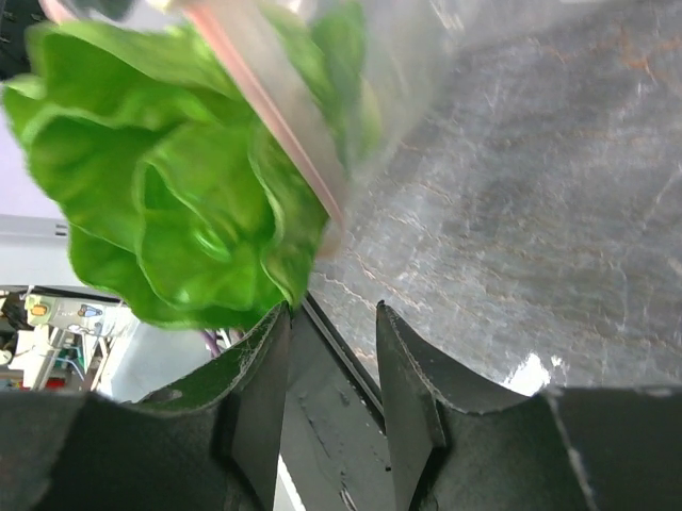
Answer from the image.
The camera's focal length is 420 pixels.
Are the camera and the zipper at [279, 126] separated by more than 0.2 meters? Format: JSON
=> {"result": false}
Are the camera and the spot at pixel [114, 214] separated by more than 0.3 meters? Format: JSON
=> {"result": false}
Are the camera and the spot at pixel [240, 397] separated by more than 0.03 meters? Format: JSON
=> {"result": true}
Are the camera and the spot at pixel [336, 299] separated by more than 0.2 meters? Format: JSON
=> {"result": true}
